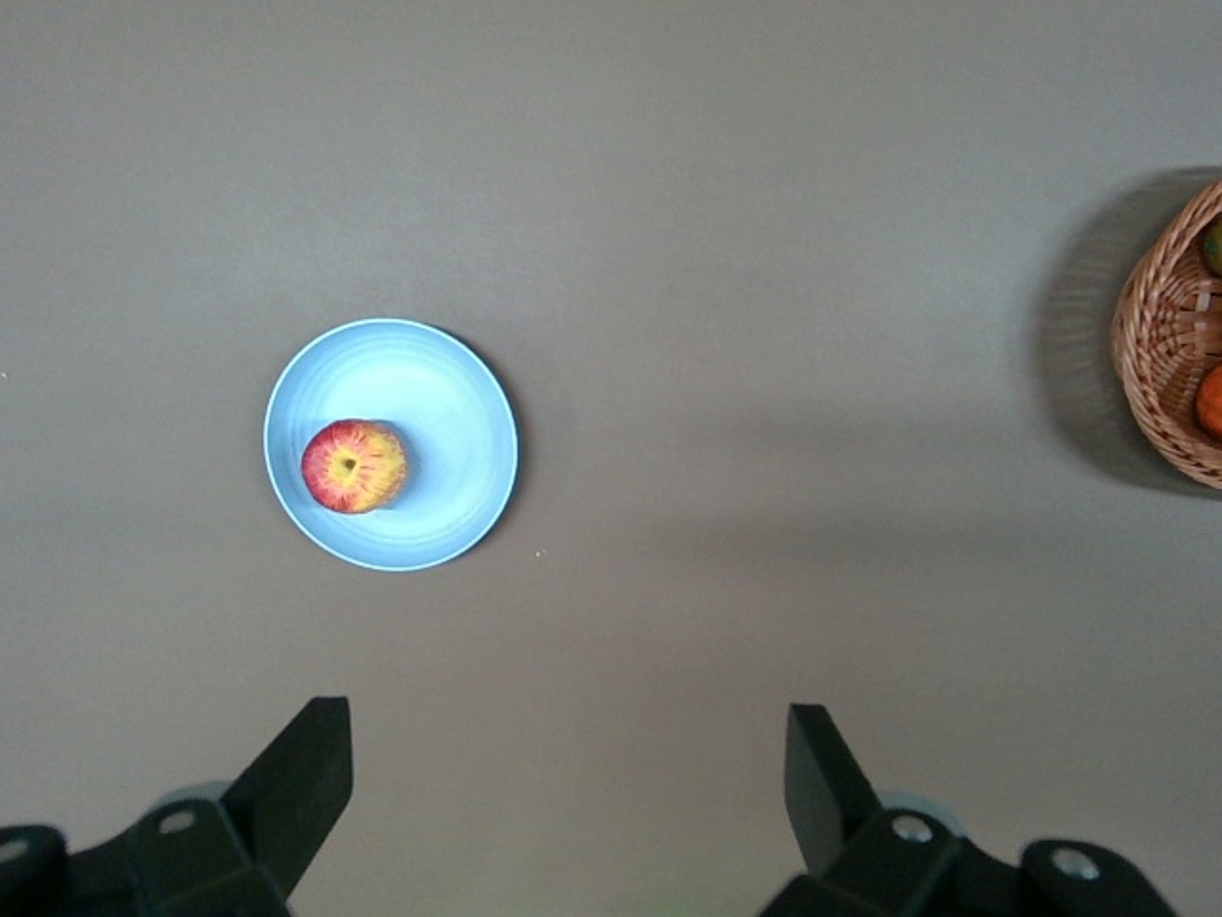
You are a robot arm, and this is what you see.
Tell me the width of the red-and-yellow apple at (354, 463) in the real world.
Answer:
Approximately 7.5 cm.
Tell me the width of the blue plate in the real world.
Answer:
Approximately 19.8 cm.
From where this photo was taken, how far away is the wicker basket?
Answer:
About 55.1 cm.
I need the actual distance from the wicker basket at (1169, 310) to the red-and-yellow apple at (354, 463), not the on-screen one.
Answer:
Somewhere around 61.9 cm.
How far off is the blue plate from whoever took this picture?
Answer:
It's 58.2 cm away.
